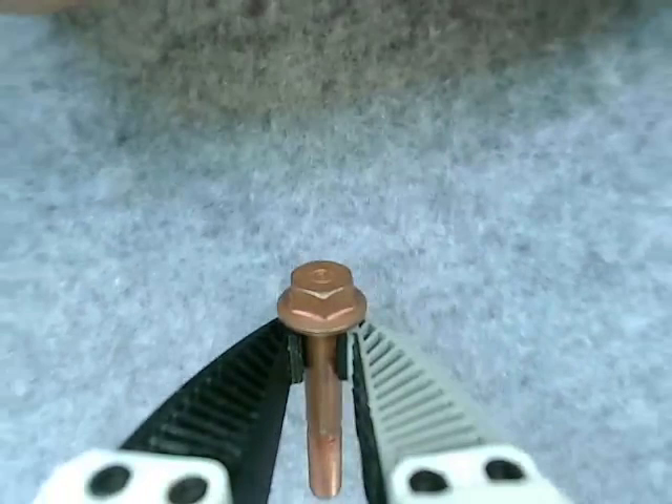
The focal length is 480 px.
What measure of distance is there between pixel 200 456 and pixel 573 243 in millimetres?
110

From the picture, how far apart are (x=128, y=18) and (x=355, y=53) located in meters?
0.053

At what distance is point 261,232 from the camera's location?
5.23 inches

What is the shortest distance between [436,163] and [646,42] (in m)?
0.054

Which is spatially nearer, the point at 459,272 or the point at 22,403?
the point at 459,272

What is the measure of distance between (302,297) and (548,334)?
0.082 metres

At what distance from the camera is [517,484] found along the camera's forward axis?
0.071 meters

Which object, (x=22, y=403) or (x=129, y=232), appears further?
(x=22, y=403)

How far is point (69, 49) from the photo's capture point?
11.3 centimetres

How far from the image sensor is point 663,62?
110mm

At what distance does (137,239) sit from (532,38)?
114mm

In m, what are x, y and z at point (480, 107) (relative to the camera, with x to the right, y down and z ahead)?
(0.037, -0.034, 0.117)

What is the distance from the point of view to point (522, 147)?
121 mm

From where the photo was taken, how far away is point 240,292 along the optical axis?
14.1cm

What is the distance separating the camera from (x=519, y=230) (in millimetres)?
131

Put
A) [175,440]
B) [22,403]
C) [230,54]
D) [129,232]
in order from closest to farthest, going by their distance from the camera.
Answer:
[175,440] < [230,54] < [129,232] < [22,403]

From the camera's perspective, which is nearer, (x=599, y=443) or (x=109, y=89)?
(x=109, y=89)

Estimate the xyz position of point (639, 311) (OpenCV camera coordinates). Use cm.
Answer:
(9.2, 1.9, 14.1)

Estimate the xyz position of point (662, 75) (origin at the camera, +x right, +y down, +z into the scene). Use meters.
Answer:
(0.079, -0.041, 0.112)

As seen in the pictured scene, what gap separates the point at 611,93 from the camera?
11.4 cm

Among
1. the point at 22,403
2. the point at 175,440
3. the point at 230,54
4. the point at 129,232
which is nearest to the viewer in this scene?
the point at 175,440

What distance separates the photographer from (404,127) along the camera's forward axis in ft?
0.392

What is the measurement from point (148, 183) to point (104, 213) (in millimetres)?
16
